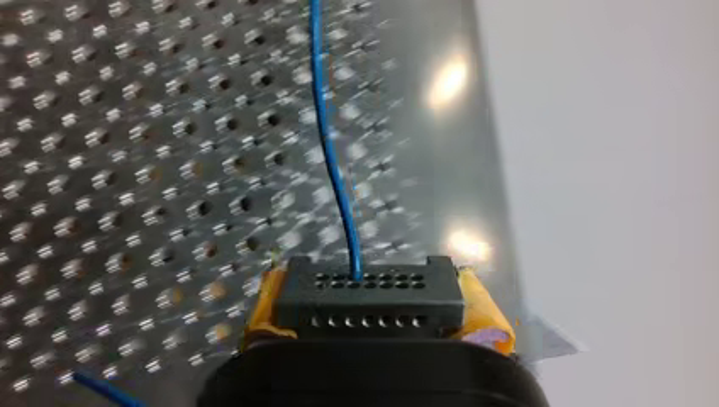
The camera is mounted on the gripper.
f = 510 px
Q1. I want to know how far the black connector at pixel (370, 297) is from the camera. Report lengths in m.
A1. I'd say 0.111 m.

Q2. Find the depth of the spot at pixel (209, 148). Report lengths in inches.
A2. I'd estimate 9.7 in.

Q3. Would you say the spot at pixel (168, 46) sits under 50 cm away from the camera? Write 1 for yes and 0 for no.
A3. 1

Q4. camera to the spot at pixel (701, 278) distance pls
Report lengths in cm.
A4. It's 28.3 cm away.

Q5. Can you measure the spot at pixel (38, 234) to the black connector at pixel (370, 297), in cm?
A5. Approximately 19.7 cm.

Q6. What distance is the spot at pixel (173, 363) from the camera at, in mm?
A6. Estimated at 242 mm.

